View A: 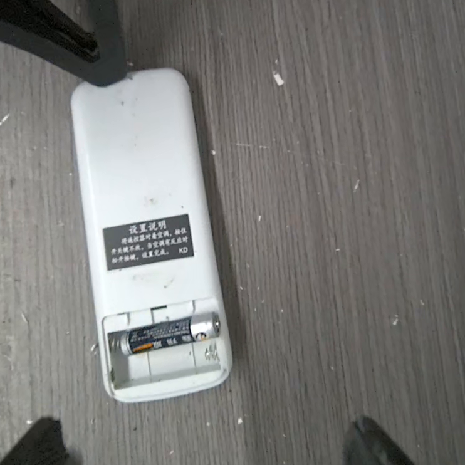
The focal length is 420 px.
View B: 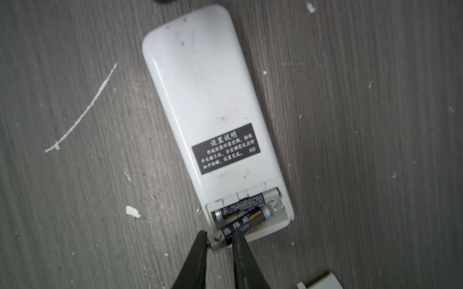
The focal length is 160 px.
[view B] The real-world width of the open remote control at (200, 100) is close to 52 mm.
